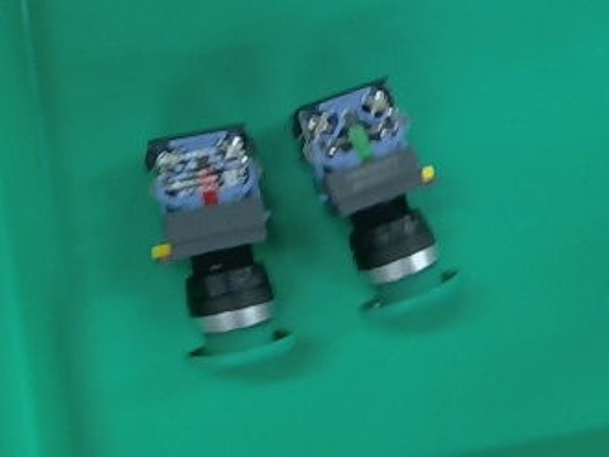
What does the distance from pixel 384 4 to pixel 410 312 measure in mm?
114

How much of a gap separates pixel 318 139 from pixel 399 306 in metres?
0.065

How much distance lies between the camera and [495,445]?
1.065ft

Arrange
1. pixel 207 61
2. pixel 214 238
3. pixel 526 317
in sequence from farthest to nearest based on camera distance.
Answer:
1. pixel 526 317
2. pixel 207 61
3. pixel 214 238

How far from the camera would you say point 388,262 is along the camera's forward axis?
0.950 ft

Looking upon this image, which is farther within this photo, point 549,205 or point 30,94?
point 549,205

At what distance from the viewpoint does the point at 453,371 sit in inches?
12.61

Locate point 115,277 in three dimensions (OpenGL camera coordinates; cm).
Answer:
(-6.6, -1.7, -30.2)

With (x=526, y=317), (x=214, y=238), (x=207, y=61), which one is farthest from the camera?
(x=526, y=317)

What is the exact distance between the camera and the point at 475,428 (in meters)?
0.323

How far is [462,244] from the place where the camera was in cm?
31.8

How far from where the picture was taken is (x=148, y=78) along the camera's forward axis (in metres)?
0.298

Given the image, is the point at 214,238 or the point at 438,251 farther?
the point at 438,251

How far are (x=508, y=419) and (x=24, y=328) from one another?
0.177 metres

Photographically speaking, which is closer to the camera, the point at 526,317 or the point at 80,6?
the point at 80,6

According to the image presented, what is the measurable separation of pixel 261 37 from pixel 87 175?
0.078 metres

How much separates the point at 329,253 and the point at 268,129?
0.050m

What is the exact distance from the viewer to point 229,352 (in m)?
0.279

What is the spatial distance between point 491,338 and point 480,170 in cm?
6.3

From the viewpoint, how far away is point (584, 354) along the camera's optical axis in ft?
1.069

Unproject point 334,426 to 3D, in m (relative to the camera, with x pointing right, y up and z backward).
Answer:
(0.011, -0.072, -0.317)

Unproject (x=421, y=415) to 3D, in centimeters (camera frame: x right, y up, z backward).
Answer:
(4.4, -6.9, -32.0)

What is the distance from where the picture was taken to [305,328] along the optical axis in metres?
0.313
